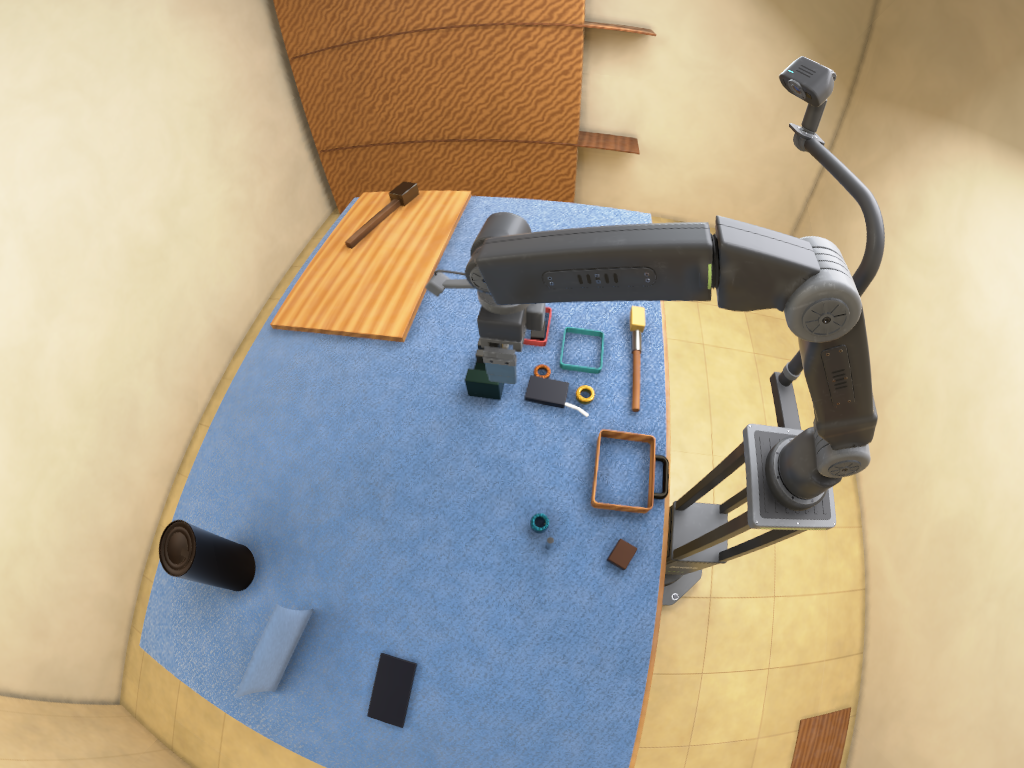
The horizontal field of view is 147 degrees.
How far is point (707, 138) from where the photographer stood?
1.87 m

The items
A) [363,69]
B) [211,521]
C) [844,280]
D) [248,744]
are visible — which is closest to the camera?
[844,280]

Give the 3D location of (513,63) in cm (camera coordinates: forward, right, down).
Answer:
(157.6, 0.8, -162.9)

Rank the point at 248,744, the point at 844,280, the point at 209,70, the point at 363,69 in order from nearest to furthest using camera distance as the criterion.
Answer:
the point at 844,280 < the point at 248,744 < the point at 209,70 < the point at 363,69

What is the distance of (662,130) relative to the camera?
1.91 m

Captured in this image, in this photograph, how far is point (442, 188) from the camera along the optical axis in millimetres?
2333

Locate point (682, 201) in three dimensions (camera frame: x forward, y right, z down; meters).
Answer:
(2.290, 1.127, -1.207)

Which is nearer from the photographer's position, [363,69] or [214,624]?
[214,624]

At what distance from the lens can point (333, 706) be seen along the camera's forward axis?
53.5 centimetres

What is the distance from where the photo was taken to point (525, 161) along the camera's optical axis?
2084 mm

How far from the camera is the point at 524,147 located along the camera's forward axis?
6.580 feet

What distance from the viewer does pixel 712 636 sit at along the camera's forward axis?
3.758ft

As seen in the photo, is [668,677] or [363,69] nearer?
[668,677]

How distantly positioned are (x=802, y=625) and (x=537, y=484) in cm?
140.1

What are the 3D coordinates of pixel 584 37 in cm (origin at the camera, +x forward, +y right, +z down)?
(153.4, 38.4, -183.7)

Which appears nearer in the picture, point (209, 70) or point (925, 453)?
point (925, 453)

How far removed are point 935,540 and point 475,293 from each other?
6.236 ft

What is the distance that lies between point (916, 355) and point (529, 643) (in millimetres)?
1844

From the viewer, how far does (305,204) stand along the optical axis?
7.612ft

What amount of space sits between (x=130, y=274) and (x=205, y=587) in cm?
145.2

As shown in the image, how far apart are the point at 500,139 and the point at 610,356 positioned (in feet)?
5.62

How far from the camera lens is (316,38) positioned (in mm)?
1455

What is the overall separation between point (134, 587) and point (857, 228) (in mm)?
4195
